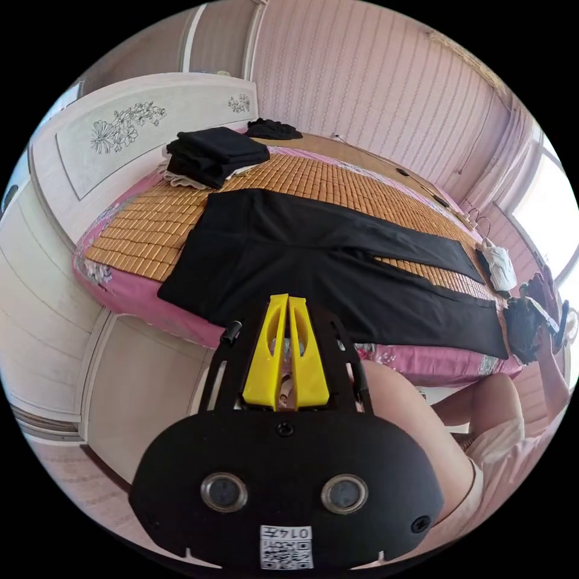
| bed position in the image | x=145, y=223 |
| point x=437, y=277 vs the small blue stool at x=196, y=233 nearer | not in the image |
